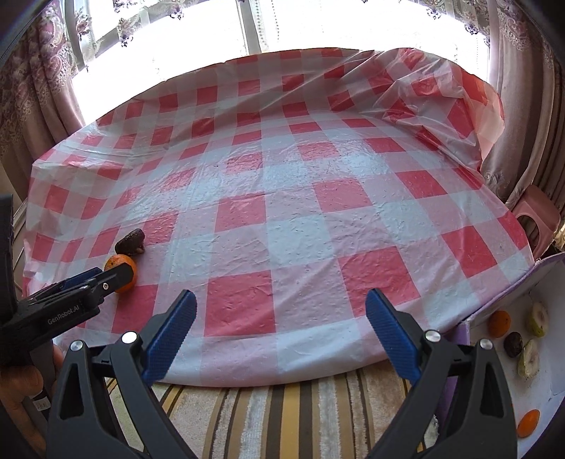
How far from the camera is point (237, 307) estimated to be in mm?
163

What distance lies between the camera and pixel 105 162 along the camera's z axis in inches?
14.67

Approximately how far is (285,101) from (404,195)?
1.278ft

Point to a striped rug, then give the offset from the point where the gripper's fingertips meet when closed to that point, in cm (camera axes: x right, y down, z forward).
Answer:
(283, 417), offset (0.0, 7.8, -3.0)

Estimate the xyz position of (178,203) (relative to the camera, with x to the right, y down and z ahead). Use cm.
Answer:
(-14.1, -4.0, 27.4)

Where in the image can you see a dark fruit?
(513,344)

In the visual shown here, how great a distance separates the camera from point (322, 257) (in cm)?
18.3

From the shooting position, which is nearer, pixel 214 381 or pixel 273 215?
pixel 214 381

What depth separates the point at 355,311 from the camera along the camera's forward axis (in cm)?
14.6

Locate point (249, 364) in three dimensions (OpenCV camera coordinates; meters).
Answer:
(-0.022, 0.091, 0.129)

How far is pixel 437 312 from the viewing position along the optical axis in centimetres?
12.8

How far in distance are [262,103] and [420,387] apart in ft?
1.851

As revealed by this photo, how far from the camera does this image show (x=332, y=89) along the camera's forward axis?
439mm

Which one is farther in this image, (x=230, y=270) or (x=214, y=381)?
(x=230, y=270)

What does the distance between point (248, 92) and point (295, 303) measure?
1.694 feet

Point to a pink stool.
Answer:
[537,215]

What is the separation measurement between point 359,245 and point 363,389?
0.398ft

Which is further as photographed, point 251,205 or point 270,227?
point 251,205

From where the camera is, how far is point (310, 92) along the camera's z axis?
449mm

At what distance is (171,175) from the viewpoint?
1.113ft
